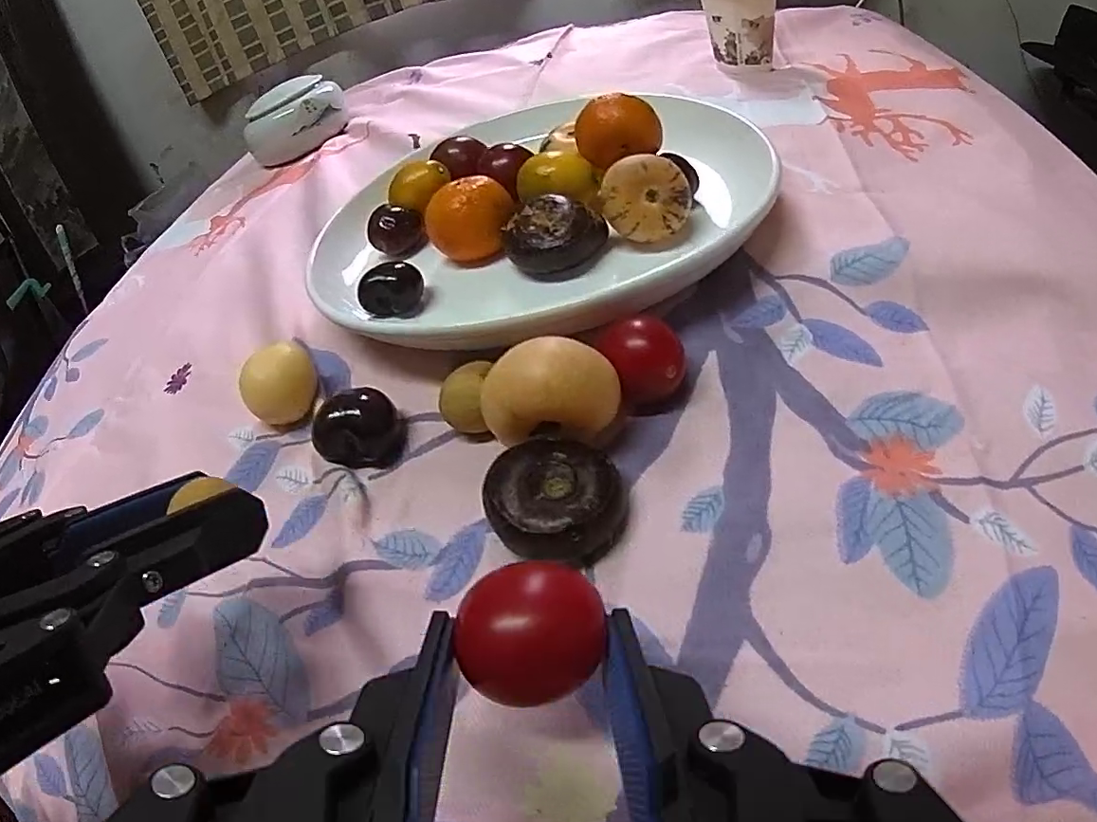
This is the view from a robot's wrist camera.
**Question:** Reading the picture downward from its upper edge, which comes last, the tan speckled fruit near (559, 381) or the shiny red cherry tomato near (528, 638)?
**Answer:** the shiny red cherry tomato

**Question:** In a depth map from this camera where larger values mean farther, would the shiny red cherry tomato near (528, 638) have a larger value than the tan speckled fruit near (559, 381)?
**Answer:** no

